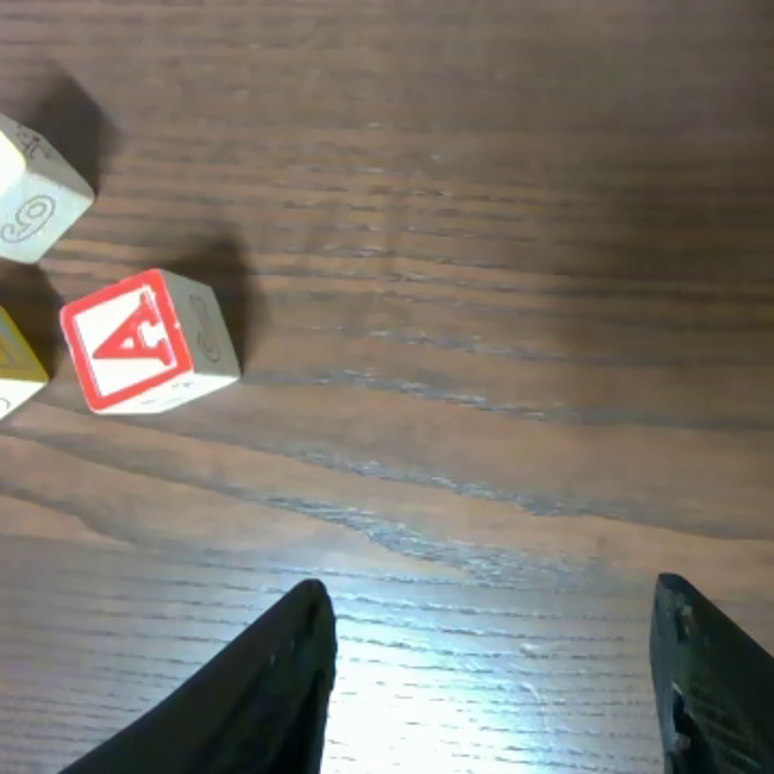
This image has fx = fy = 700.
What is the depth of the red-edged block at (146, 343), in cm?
17.8
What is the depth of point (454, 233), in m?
0.201
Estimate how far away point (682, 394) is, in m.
0.194
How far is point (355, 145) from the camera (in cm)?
20.5
